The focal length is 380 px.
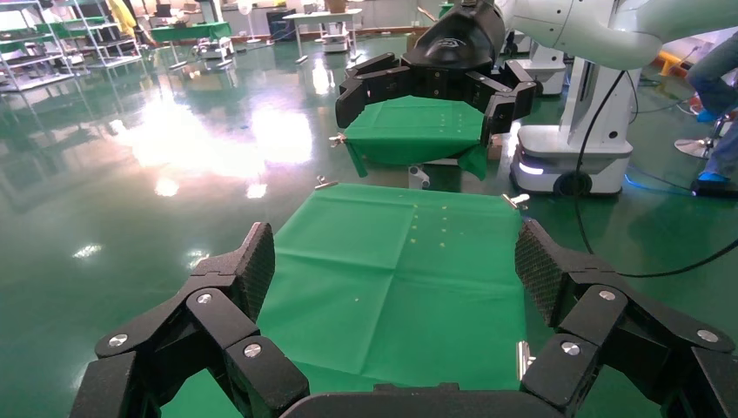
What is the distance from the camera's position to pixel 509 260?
2.831ft

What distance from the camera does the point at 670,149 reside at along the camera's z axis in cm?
250.0

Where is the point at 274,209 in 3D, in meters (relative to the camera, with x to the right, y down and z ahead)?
(-0.563, -0.025, 2.238)

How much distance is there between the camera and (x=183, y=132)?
324.9 cm

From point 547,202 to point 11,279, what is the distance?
2.64 metres

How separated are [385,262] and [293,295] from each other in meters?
0.22

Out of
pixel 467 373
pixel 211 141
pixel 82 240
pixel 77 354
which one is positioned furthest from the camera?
pixel 211 141

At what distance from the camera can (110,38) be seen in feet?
18.69

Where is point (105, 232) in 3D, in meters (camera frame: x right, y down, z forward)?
(-1.446, 0.106, 2.055)

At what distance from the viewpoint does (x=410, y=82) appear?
1.083 feet

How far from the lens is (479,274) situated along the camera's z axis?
0.83m

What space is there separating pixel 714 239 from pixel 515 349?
1.65 meters

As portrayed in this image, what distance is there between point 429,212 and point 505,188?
50.58 inches

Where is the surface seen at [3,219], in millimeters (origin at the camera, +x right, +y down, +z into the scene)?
(-2102, 36, 2153)

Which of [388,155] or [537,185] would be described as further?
[537,185]

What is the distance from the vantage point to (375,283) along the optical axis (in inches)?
31.45

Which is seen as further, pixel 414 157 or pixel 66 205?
pixel 66 205

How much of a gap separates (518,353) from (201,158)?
2.72 meters

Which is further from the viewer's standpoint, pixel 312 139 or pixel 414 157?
pixel 312 139

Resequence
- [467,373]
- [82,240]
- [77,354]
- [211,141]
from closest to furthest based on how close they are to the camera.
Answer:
[467,373]
[77,354]
[82,240]
[211,141]

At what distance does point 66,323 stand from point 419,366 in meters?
1.61

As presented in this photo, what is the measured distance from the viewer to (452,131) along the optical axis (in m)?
1.47

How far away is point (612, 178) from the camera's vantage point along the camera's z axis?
1.95 meters
